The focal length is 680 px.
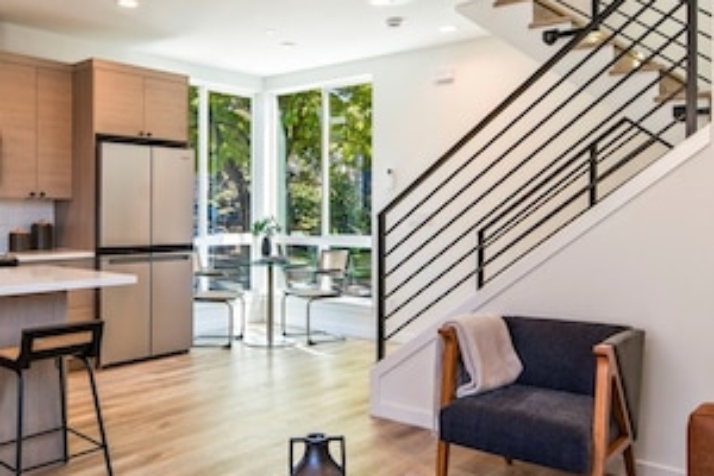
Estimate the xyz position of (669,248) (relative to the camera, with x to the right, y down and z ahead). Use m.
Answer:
(1.51, 0.05, 3.48)

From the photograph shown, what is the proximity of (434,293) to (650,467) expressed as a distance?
333cm

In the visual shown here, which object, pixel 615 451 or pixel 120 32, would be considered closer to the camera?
pixel 615 451

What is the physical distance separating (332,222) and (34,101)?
3423 millimetres

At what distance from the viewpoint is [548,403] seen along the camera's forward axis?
3174mm

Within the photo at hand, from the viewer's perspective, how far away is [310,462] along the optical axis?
1.79m

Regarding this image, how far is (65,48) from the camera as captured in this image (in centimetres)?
606

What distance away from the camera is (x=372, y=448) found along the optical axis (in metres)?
3.94

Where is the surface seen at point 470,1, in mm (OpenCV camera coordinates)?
(804, -1727, 5013)

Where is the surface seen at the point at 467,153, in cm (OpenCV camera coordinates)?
(101, -80, 648)

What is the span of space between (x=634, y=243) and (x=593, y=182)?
0.82 meters

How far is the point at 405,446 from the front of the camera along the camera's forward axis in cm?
401

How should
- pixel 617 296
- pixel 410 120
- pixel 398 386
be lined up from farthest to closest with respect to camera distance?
1. pixel 410 120
2. pixel 398 386
3. pixel 617 296

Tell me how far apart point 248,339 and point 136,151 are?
2264 mm

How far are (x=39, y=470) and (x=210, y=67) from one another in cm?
505

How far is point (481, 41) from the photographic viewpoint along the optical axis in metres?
6.37

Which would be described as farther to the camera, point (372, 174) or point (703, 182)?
point (372, 174)

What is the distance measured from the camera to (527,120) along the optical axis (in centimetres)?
607

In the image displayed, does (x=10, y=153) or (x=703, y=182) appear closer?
(x=703, y=182)

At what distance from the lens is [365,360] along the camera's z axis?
6179 mm

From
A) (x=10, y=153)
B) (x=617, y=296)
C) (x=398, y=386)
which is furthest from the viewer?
(x=10, y=153)

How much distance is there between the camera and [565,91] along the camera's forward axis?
577 centimetres

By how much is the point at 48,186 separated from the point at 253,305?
2996mm
